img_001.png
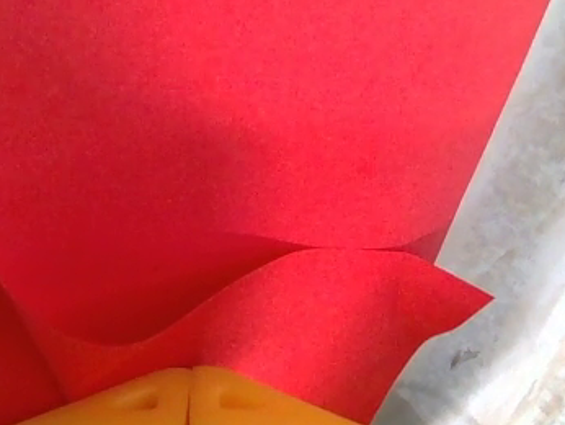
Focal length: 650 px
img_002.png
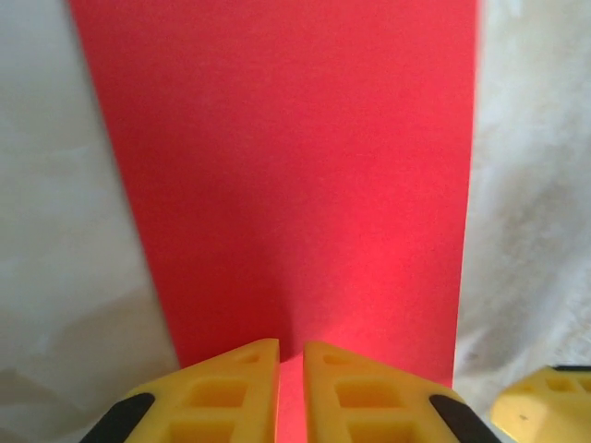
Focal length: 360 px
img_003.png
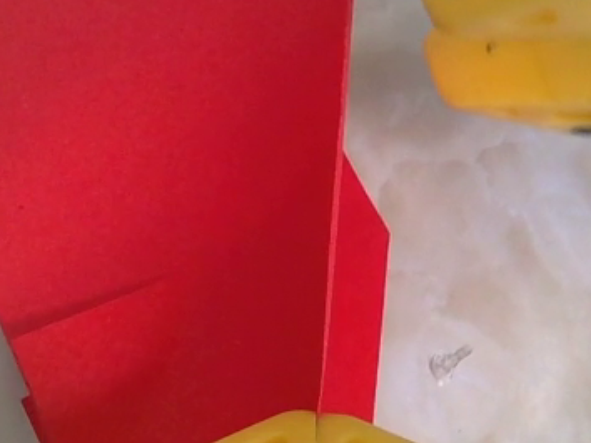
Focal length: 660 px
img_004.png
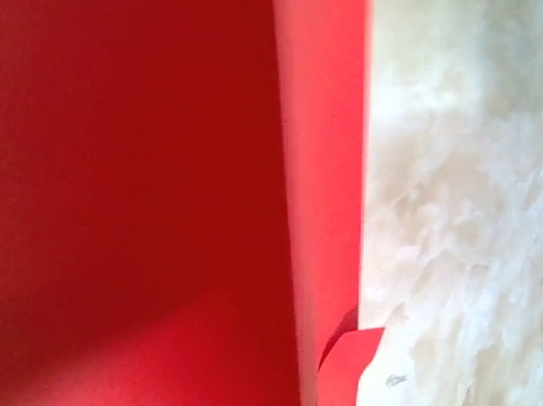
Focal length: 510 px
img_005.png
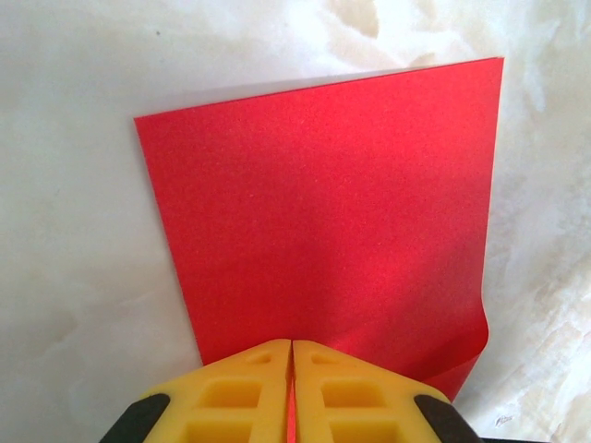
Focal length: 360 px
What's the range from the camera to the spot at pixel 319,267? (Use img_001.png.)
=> Roughly 10.0 cm.
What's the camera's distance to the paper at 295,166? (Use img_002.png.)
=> Roughly 8.0 cm.
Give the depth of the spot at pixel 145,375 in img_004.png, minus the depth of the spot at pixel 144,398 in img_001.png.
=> 3.1 cm.
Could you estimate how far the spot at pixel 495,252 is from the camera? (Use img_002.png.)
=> Roughly 15.2 cm.
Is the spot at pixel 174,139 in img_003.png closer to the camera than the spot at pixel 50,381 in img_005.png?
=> No.
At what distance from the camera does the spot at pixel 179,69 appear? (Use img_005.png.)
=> Roughly 6.2 cm.
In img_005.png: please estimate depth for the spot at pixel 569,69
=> Roughly 11.3 cm.
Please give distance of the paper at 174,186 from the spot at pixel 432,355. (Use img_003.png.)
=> Roughly 7.4 cm.
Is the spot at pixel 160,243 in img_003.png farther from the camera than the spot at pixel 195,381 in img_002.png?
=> Yes.
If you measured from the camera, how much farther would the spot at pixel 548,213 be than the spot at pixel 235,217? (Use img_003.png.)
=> Roughly 4.8 cm.
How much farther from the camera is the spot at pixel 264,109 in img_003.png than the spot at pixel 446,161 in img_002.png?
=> 5.6 cm.
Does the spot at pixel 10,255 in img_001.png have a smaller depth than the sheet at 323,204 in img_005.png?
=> Yes.
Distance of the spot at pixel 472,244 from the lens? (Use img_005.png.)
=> Roughly 11.6 cm.
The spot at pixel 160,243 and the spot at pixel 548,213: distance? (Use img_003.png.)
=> Roughly 12.0 cm.
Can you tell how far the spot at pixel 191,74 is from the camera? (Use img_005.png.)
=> Roughly 6.3 cm.
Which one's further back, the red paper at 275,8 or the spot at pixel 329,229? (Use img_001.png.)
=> The spot at pixel 329,229.
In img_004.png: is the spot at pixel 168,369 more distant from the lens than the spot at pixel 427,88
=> No.
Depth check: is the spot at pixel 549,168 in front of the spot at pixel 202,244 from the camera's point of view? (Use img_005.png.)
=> No.
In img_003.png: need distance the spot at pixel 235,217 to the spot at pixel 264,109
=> Roughly 3.2 cm.
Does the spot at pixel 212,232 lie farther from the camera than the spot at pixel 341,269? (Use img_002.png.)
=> No.
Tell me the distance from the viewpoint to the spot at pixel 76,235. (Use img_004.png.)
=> Roughly 9.7 cm.
